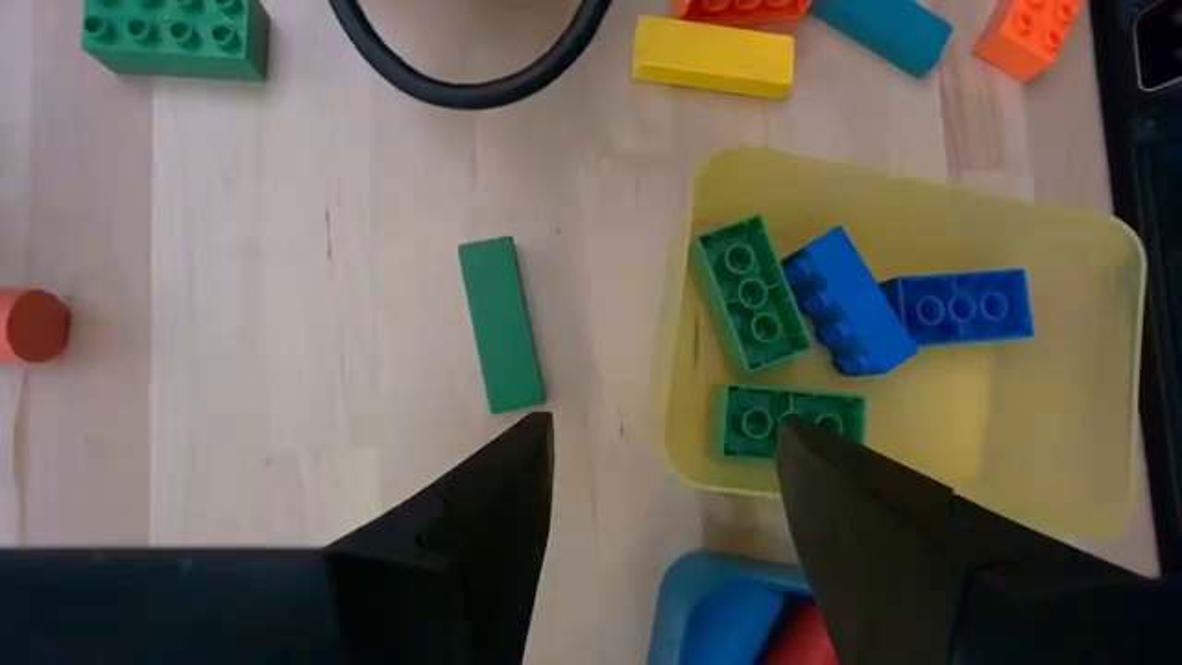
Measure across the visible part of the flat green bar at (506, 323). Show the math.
Physical span ≈ 2.3 cm
Opposite edges: (474, 330), (528, 319)
Span in pixels = √((528 − 474)² + (330 − 319)²) = 55 px
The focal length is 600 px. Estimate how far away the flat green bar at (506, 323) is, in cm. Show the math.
Depth = focal length × physical span / span in pixels = 600 × 2.3 / 55 = 25.1 cm
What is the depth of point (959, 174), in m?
0.302
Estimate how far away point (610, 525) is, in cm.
26.7
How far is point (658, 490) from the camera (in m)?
0.271
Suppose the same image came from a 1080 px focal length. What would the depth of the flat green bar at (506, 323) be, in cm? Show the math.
Depth = focal length × physical span / span in pixels = 1080 × 2.3 / 55 = 45.2 cm
